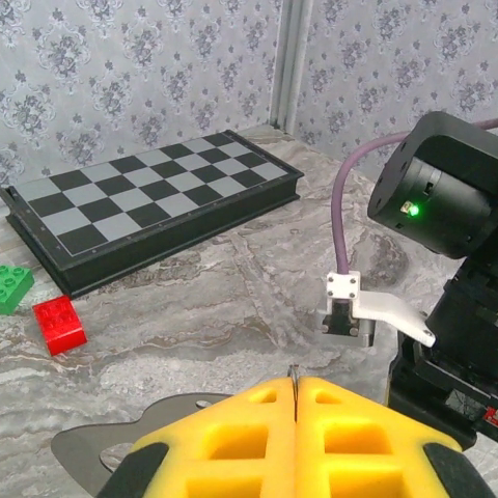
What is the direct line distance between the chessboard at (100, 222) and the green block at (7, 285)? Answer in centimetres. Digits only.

11.2

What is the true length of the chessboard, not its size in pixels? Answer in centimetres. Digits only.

36.5

